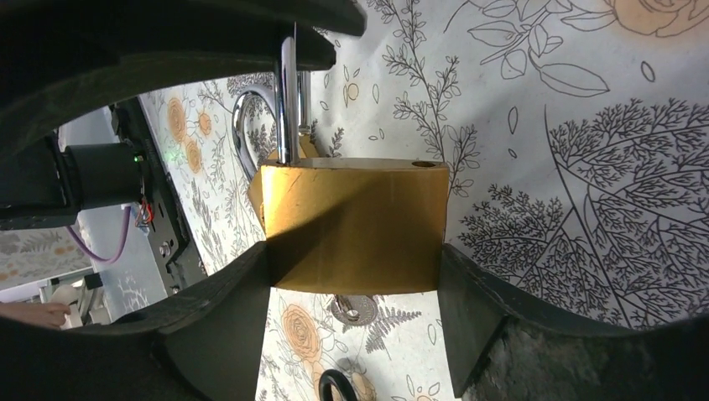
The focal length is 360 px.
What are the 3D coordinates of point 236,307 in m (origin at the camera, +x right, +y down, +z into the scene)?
(-0.031, 0.028, 0.096)

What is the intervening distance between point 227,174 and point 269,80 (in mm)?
89

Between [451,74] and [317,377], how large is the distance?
20.1 cm

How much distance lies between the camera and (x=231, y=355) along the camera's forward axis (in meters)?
0.09

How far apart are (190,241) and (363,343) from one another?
0.733ft

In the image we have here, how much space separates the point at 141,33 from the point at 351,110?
9.8cm

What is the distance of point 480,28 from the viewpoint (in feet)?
0.41

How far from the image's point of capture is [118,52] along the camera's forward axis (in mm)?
85

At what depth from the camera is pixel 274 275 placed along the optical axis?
0.445ft

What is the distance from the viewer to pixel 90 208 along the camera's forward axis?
34.9cm

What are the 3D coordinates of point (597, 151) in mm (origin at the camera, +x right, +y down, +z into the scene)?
(73, -15, 108)

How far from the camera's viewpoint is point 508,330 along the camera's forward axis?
73 millimetres

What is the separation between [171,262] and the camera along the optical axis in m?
0.38

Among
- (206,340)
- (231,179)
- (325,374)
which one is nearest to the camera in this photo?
(206,340)

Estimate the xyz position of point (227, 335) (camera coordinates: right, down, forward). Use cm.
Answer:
(-3.1, 3.3, 9.0)

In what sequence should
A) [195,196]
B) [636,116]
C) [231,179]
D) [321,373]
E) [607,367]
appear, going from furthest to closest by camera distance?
1. [195,196]
2. [231,179]
3. [321,373]
4. [636,116]
5. [607,367]

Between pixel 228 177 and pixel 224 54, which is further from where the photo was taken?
pixel 228 177

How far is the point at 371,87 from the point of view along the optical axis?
164mm

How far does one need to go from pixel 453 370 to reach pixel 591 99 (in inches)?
3.70

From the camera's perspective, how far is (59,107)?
83 mm

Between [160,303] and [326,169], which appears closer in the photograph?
[160,303]

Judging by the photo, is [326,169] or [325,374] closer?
[326,169]

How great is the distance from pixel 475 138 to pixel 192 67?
9.7 cm
